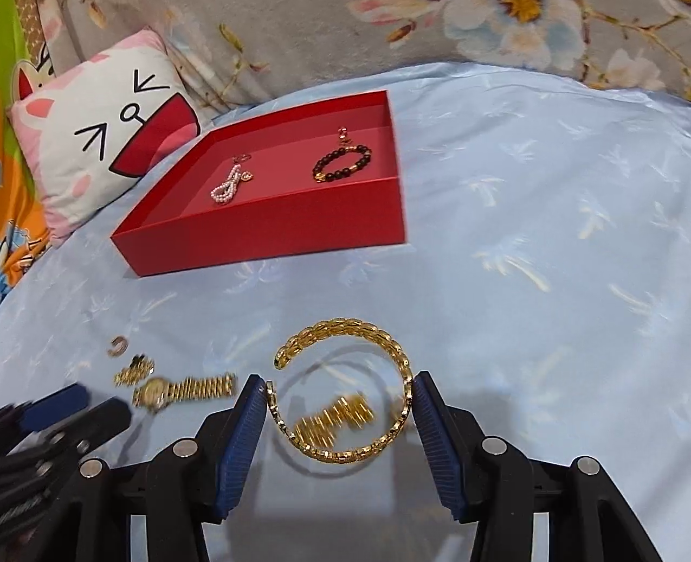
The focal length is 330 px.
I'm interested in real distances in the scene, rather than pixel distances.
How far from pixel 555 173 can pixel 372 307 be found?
213 mm

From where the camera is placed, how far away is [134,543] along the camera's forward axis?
0.11m

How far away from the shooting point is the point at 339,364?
166mm

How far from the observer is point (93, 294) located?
0.899 ft

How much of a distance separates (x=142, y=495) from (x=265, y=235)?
188 mm

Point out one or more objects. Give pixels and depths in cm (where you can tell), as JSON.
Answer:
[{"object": "bedspread", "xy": [582, 261], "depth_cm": 17.9}, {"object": "gold cuff bangle", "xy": [338, 329]}, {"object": "red box", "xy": [284, 231], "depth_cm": 22.2}, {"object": "dark bead bracelet", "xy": [342, 163]}]

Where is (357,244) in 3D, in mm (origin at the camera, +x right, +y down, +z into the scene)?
(8, -25, 226)

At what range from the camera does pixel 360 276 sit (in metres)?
0.21

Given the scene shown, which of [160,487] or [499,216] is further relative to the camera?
[499,216]

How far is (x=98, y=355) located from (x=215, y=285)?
116mm

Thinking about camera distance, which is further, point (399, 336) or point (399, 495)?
point (399, 336)

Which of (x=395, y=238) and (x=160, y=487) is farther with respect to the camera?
(x=395, y=238)

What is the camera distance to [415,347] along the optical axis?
16.5 centimetres

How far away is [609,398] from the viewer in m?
0.12

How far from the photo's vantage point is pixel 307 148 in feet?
1.26

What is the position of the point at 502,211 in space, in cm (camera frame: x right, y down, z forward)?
(11.8, -5.3, 22.9)

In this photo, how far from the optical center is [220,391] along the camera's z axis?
164 millimetres

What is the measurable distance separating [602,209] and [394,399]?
0.726 ft
